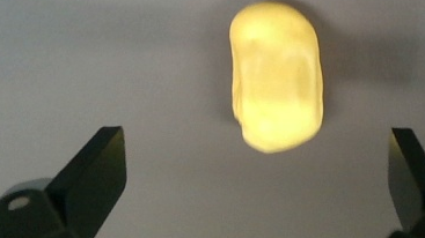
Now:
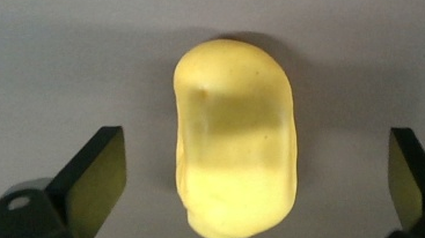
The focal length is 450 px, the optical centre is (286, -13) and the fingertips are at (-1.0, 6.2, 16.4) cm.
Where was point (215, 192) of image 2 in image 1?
[264, 110]
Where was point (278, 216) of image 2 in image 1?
[310, 133]
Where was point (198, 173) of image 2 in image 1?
[250, 101]
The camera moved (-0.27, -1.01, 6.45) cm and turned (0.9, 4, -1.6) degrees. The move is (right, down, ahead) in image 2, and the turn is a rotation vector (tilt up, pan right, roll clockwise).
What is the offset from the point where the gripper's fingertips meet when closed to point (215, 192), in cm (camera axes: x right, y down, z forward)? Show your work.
Match in image 1: (264, 110)
Lens distortion: small
Corrected for the turn = (264, 110) rotated by (-0.9, -4, 1.6) degrees = (229, 117)
Parallax in y = 117 - 192 = -75 px
Pixels from centre = 117 - (-13) = 130 px
Depth = (focal length · move down - pixels from centre · move ahead) / parallax = (450 · (-1.01) - 130 · 6.45) / (-75) = (-454.5 - 838.5) / (-75) = -1293 / (-75) = 17.2 cm
Right of the camera = (x - centre x) · depth / focal length = (215 - 286) · 17.2 / 450 = -2.7 cm
Down from the camera = (y - centre y) · depth / focal length = (192 - (-13)) · 17.2 / 450 = 7.8 cm
From the fingertips = (right, down, depth) - fingertips = (-2.7, 7.8, 17.2) - (-1.0, 6.2, 16.4) = (-1.7, 1.6, 0.8) cm
Between the fingers? maybe
